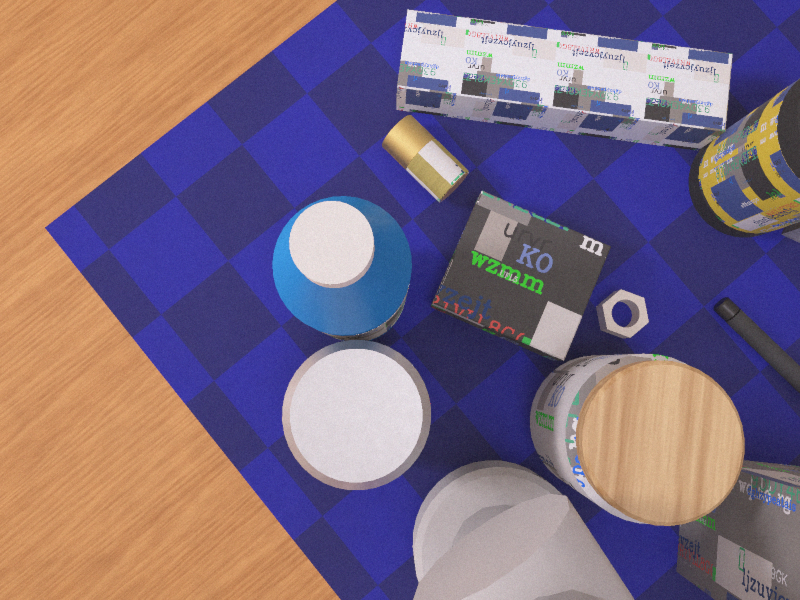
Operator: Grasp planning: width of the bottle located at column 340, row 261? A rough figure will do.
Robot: 6 centimetres.
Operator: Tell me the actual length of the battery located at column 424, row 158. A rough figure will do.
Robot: 5 centimetres.
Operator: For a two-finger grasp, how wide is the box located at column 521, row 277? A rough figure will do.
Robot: 8 centimetres.
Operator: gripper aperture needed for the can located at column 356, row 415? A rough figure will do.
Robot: 6 centimetres.
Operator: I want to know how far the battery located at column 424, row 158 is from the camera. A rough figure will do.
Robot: 42 centimetres.
